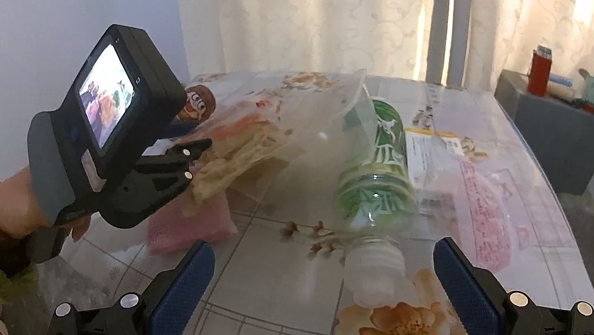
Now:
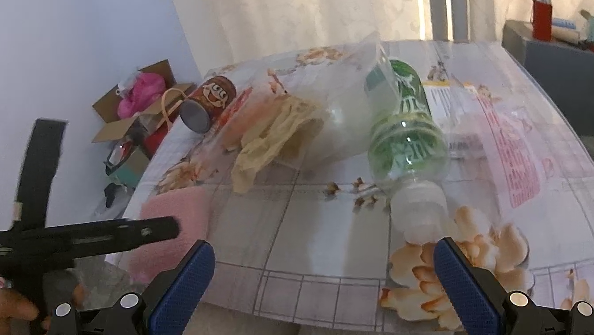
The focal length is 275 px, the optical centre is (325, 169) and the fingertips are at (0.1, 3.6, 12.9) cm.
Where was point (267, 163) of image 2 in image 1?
[217, 192]
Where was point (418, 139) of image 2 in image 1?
[389, 191]
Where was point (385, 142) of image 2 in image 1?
[352, 191]
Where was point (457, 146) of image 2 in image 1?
[429, 203]
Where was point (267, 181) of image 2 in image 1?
[224, 208]
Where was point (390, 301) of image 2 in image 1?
out of view
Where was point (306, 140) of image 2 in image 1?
[271, 173]
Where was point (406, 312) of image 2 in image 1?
out of view
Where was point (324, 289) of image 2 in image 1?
out of view
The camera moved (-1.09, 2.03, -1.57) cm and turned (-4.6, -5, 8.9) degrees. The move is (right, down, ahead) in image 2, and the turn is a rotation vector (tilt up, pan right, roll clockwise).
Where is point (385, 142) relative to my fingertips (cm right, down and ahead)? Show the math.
In image 1: (352, 191)
Lens distortion: small
Corrected for the turn = (352, 191) rotated by (4.6, 5, -8.9) degrees = (378, 163)
Shift in y = 163 − 142 = 21 px
Pixels from centre = 163 − 169 = -6 px
Depth = (focal length × move down − pixels from centre × move ahead) / shift = (275 × 2.03 − (-6) × (-1.57)) / 21 = (558.25 − 9.42) / 21 = 548.83 / 21 = 26.1 cm
Right of the camera = (x − centre x) × depth / focal length = (385 − 325) × 26.1 / 275 = 5.7 cm
Down from the camera = (y − centre y) × depth / focal length = (142 − 169) × 26.1 / 275 = -2.6 cm
Offset = (right, down, depth) − fingertips = (5.7, -2.6, 26.1) − (0.1, 3.6, 12.9) = (5.6, -6.2, 13.2) cm
Is that point where the fingertips would close? no
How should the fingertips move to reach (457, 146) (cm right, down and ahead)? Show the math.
In image 1: (429, 203)
Lens distortion: too large to triangulate
Estimated depth ≈ 30.0 cm
Right of the camera ≈ 15.8 cm
Down from the camera ≈ -2.7 cm
Offset = (right, down, depth) − fingertips = (15.8, -2.7, 30.0) − (0.1, 3.6, 12.9) = (15.7, -6.3, 17.1) cm
Is that point where the fingertips would close? no
